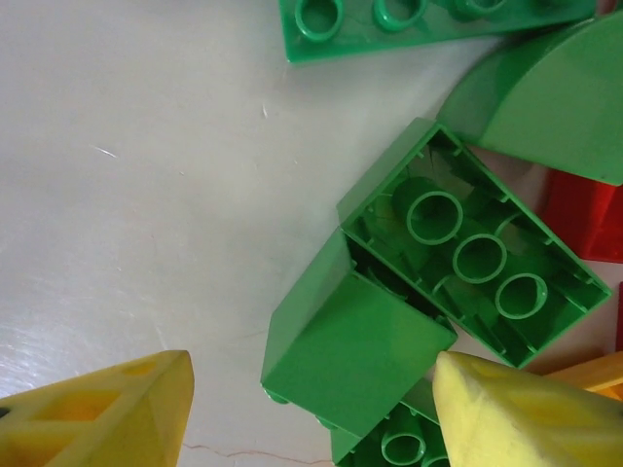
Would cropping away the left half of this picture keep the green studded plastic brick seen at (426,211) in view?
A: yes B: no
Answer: A
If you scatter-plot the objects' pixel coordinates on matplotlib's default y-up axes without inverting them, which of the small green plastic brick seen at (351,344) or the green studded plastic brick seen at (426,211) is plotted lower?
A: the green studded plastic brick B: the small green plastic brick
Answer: A
